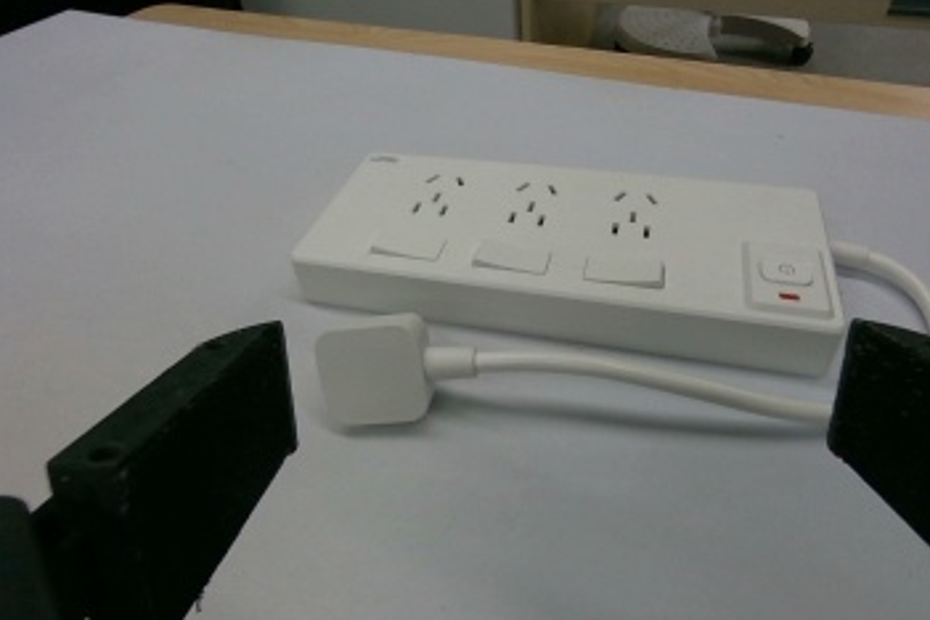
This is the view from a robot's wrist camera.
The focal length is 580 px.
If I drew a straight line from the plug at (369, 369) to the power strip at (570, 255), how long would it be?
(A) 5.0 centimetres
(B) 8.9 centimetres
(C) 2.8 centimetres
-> (B)
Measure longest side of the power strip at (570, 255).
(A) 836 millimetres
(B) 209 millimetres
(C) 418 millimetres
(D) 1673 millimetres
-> (B)
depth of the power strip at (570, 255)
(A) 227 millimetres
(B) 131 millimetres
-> (A)
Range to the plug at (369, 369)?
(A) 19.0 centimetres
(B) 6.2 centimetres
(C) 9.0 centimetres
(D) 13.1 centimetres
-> (A)
